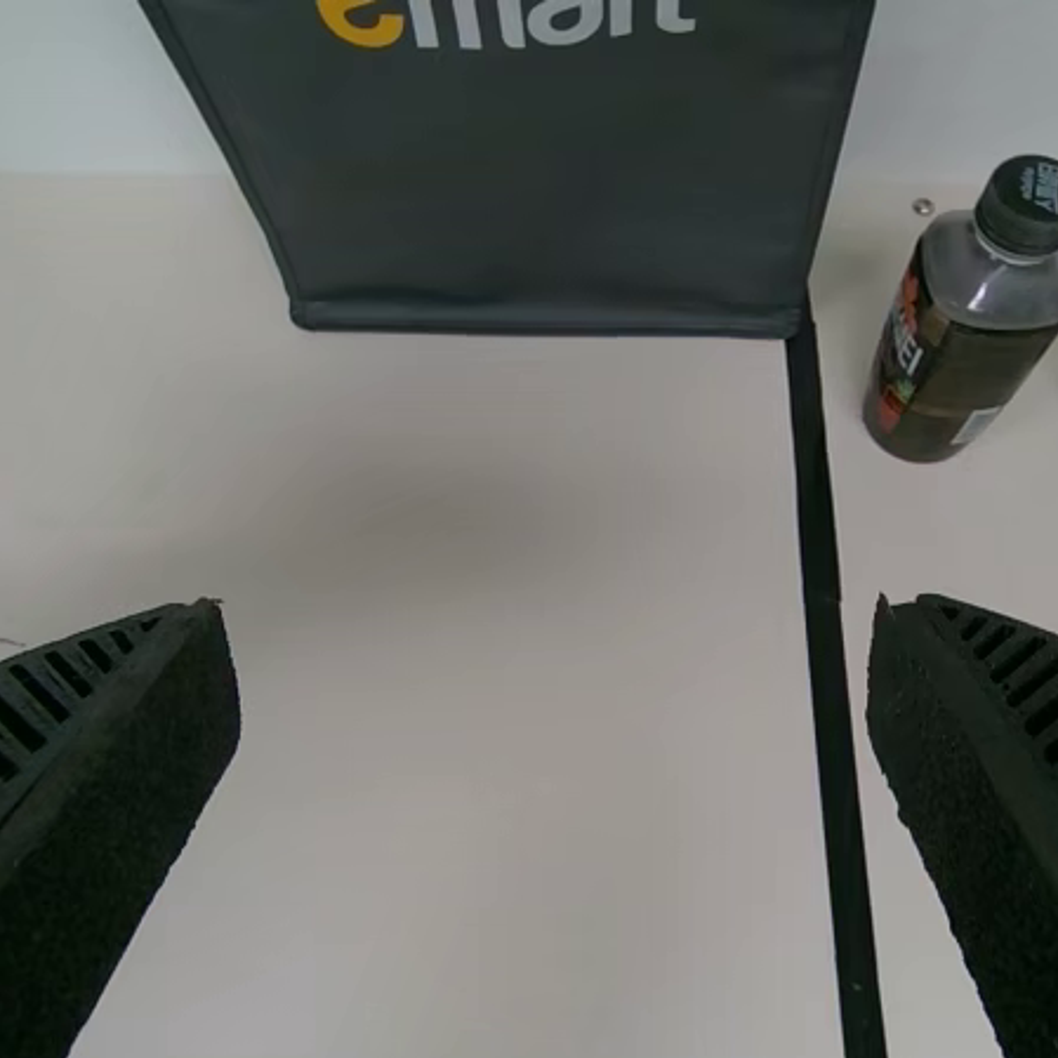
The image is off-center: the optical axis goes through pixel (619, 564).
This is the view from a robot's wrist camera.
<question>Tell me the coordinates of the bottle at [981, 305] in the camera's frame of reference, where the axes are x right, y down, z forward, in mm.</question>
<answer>(158, -113, 401)</answer>
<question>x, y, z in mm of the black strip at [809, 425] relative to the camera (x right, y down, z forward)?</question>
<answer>(107, -78, 522)</answer>
